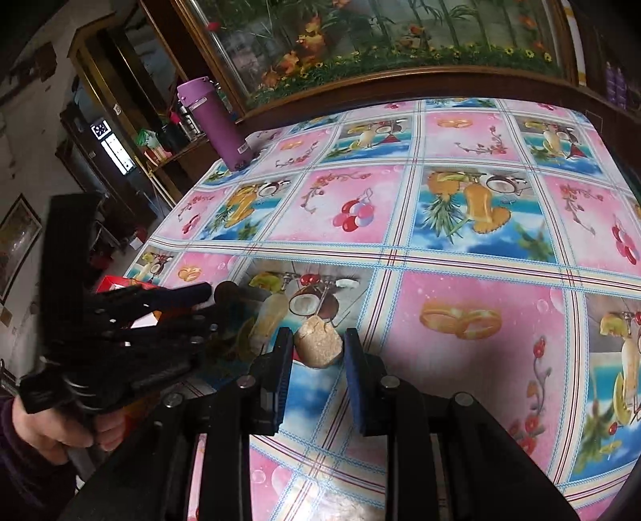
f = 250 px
Which of the two, the surface at (367, 84) or the surface at (283, 466), is further from the camera?
surface at (367, 84)

Which one is more distant from the lens: the surface at (409, 369) or the surface at (370, 324)?
surface at (370, 324)

Which sits further from the lens, the surface at (232, 259) or the surface at (149, 177)?
surface at (149, 177)

What's the distance from my viewpoint to the surface at (159, 156) (mm)? A rough figure will do.
1469

Length of the straight line joining the surface at (370, 324) and the surface at (232, 259) (mm)? A rough figure will do.
165

